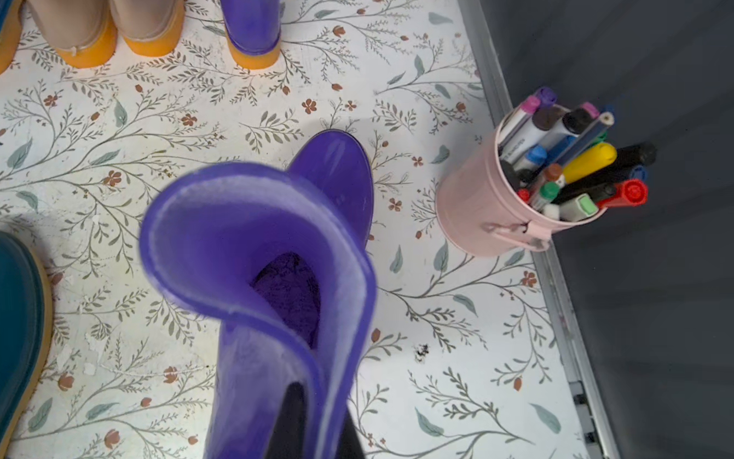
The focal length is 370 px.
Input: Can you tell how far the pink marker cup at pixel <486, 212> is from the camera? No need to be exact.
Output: 32 centimetres, roughly.
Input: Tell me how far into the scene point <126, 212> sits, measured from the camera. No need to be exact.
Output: Roughly 32 centimetres from the viewpoint.
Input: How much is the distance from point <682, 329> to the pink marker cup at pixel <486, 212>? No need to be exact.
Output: roughly 18 centimetres
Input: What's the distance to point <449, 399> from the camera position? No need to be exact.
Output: 35 centimetres, roughly.
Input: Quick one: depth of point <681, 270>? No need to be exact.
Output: Close to 34 centimetres.
